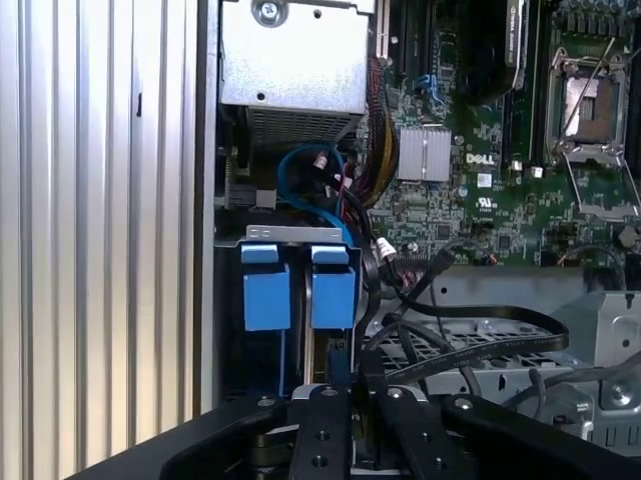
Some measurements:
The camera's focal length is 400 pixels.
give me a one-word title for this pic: hardware
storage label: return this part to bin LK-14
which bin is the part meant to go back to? bin LK-14
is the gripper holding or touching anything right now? it seems to be at the black cable near the bottom middle, but it's hard to tell if it's actually gripping it.
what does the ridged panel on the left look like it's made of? metal, by the look of it
What's the camera depth reading for the spot at (295, 234)? Answer in a sentence. Relative to the camera, the spot at (295, 234) sits at a depth of 18.0 cm.
